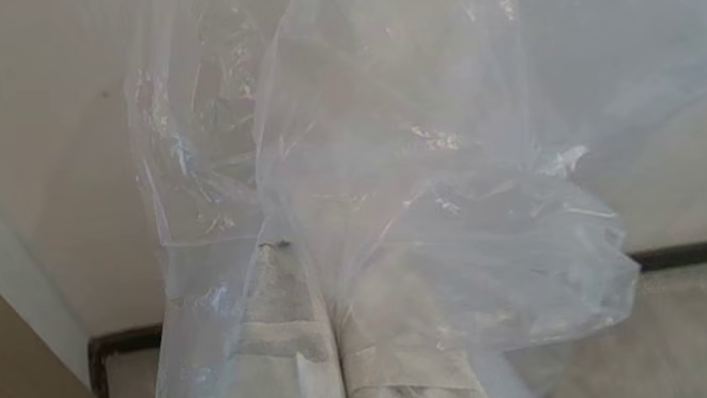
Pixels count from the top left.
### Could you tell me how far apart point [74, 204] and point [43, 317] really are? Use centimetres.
12.6 centimetres

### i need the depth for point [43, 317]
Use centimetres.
57.0 centimetres

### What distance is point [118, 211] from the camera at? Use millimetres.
537 millimetres

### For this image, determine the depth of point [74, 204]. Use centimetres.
51.2 centimetres

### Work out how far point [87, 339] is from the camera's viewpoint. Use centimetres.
72.7 centimetres

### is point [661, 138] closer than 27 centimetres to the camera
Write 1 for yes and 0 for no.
0

